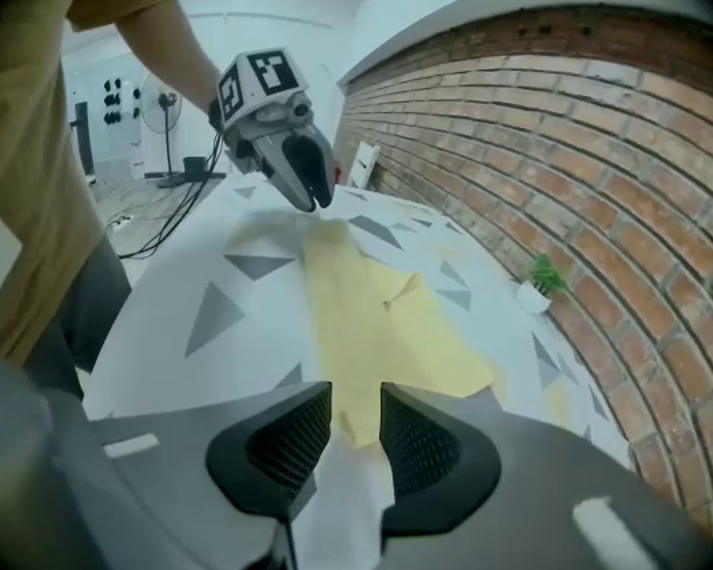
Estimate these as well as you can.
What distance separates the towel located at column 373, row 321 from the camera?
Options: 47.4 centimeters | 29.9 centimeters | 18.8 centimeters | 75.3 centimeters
18.8 centimeters
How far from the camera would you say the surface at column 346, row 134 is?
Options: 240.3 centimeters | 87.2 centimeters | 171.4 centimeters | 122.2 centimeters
171.4 centimeters
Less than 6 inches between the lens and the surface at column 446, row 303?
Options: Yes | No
No
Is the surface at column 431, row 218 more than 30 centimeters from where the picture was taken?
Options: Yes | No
Yes
